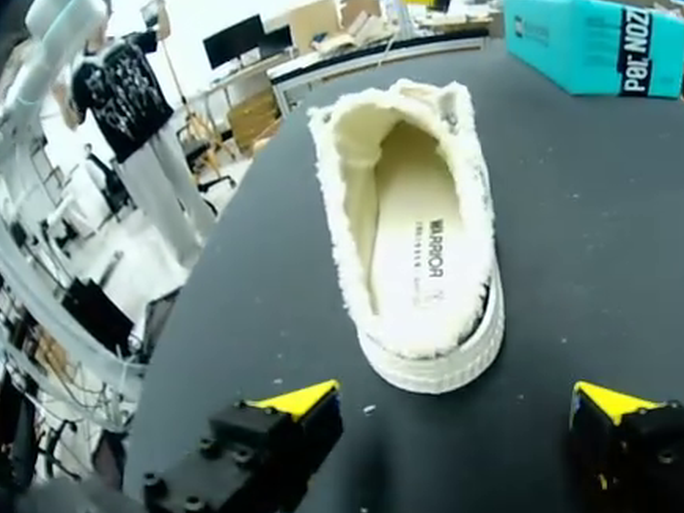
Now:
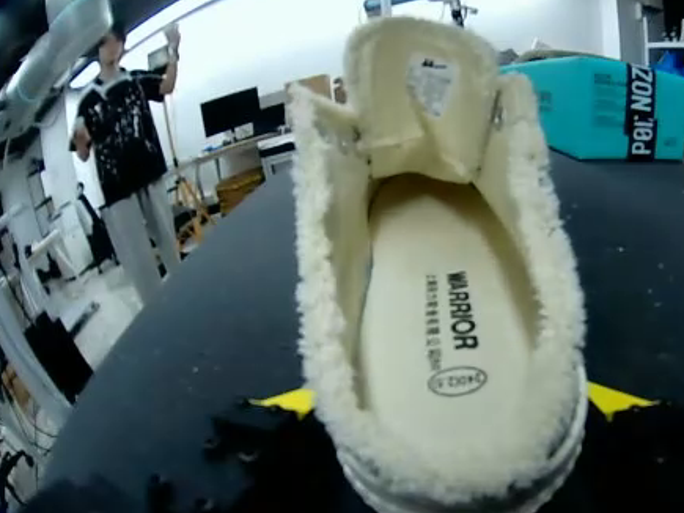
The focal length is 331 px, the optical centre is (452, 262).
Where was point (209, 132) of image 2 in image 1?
[215, 64]
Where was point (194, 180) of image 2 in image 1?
[204, 112]
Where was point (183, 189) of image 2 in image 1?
[194, 123]
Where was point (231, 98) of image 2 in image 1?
[234, 29]
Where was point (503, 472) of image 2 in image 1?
[429, 347]
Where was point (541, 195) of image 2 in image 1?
[474, 187]
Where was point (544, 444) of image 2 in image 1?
[450, 336]
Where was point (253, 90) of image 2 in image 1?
[256, 18]
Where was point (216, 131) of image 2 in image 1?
[221, 62]
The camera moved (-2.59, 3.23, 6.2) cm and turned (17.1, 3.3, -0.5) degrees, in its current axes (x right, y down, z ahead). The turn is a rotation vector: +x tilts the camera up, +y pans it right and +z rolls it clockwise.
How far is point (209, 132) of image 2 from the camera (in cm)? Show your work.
In image 1: (215, 64)
Lens distortion: too large to triangulate
Depth by eye ~ 219.3 cm
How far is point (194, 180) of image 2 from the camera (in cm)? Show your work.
In image 1: (204, 112)
Lens distortion: too large to triangulate
Depth by eye ~ 231.0 cm
